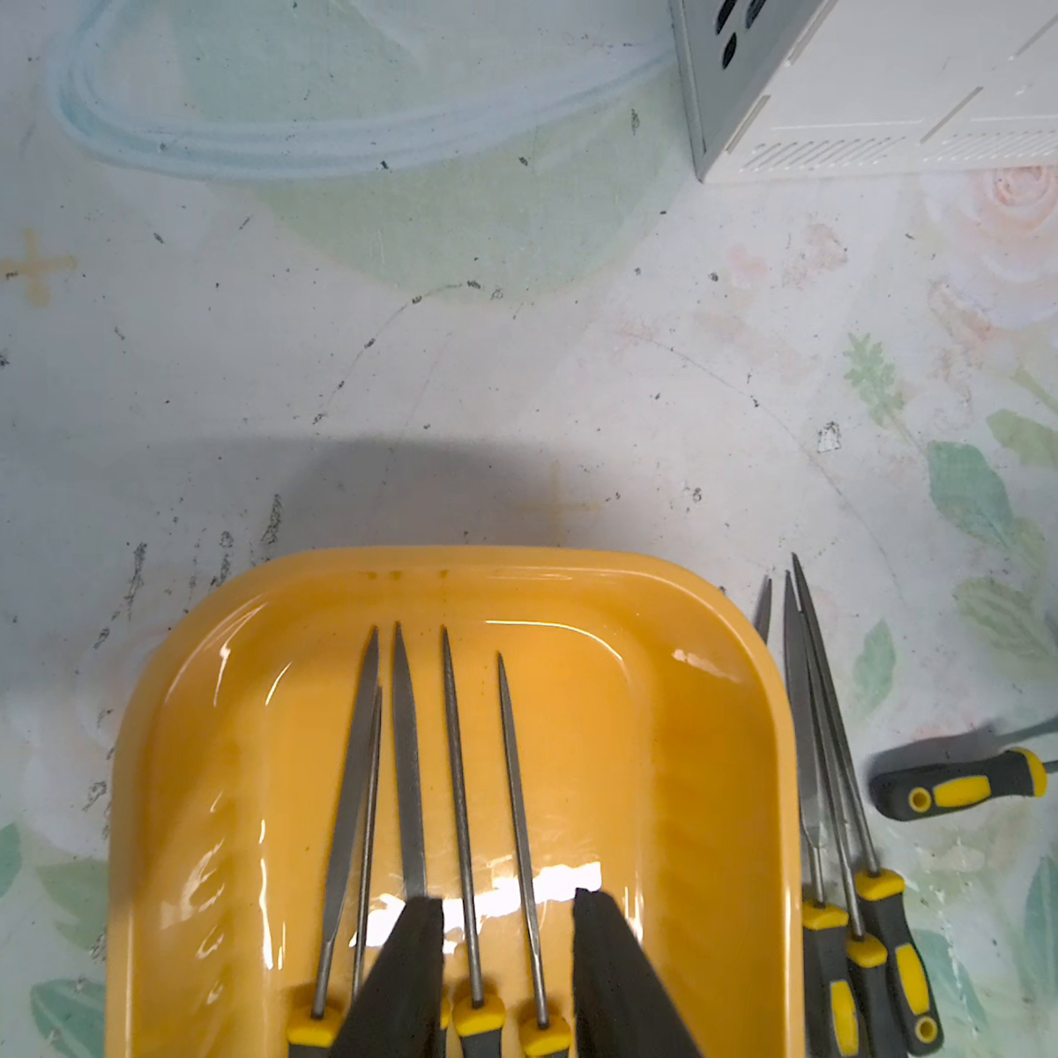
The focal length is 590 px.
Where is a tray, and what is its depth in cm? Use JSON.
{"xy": [652, 718], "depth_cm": 21.3}
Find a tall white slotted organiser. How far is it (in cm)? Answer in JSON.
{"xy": [823, 85], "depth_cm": 19.0}
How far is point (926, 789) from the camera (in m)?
0.220
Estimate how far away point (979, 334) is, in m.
0.248
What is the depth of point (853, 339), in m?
0.238
